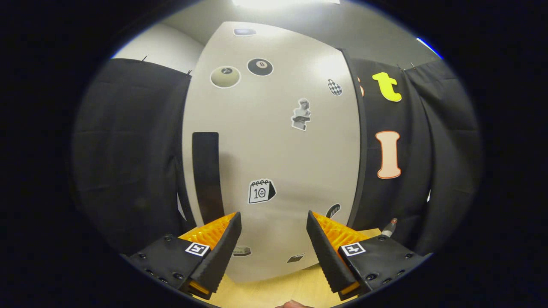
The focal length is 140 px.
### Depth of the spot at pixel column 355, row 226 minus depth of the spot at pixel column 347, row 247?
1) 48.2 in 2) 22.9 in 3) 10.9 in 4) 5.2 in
2

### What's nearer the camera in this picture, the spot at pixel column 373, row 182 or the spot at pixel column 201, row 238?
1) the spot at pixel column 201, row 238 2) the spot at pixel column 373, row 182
1

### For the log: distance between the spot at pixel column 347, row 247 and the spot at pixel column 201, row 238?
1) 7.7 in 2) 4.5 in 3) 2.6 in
2

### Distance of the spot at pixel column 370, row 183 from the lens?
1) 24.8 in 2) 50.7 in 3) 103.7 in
1

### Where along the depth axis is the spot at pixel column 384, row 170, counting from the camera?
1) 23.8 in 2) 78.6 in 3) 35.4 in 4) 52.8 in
1

